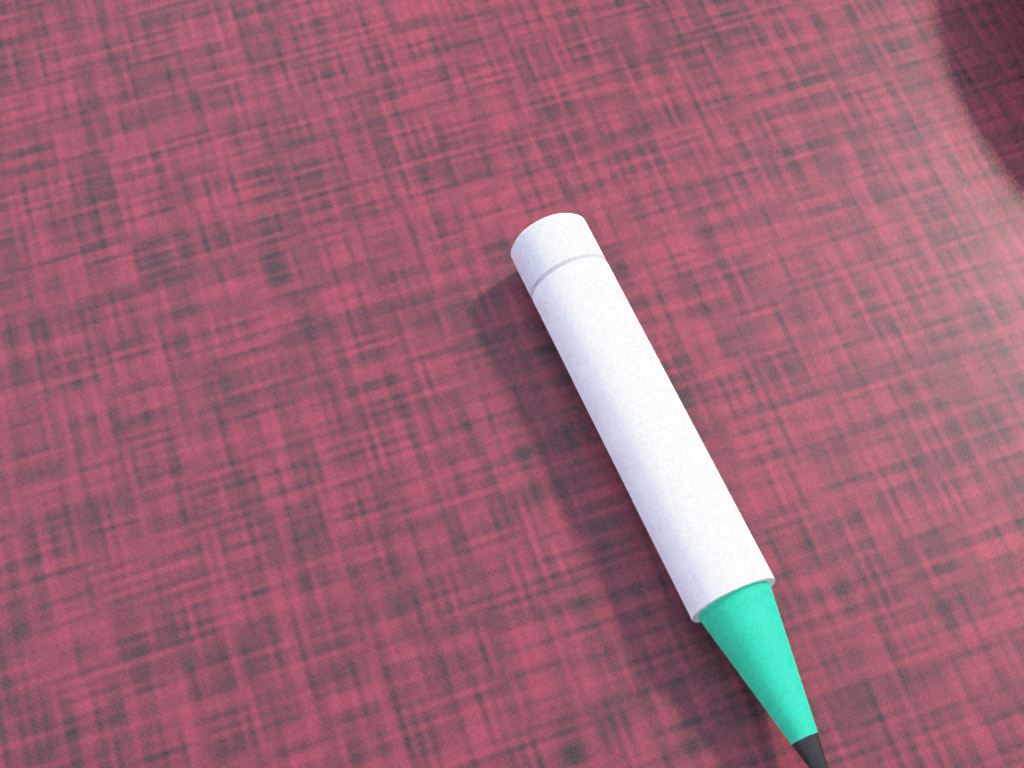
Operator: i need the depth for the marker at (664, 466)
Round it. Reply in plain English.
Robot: Along the camera's viewing axis, the marker at (664, 466) is 10 in out.
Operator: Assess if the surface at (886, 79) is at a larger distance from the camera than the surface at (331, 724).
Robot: Yes.
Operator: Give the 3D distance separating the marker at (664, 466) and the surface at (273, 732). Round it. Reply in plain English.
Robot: Measured in 3D, the distance from the marker at (664, 466) to the surface at (273, 732) is 3 in.
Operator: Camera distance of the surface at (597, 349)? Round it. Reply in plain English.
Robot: The scene depth at the surface at (597, 349) is 11 in.
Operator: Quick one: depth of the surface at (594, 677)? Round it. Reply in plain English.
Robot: Looking through the camera, the surface at (594, 677) is about 10 in away.
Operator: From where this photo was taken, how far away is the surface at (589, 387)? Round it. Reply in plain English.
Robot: Relative to the camera, the surface at (589, 387) sits at a depth of 11 in.
